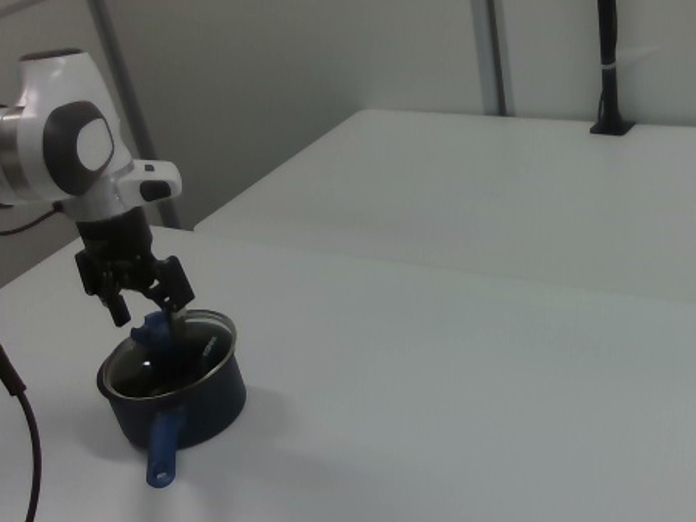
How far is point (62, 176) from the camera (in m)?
0.920
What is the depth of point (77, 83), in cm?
96.8
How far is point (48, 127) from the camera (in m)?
0.909
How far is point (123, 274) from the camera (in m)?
1.104
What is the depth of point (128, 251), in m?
1.078
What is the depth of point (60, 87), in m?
0.949
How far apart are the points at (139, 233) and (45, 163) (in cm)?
18.4
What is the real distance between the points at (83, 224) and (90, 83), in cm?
16.8
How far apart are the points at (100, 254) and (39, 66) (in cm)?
22.0
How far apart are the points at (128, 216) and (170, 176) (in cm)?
6.8
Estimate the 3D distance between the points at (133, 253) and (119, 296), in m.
0.116
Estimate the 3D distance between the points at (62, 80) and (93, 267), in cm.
26.3
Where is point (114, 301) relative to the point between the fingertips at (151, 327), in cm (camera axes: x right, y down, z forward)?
-4.5, -3.3, -0.3
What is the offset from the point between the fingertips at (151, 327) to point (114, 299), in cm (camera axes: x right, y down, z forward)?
-4.5, -3.5, -0.2
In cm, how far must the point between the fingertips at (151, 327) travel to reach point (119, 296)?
5.7
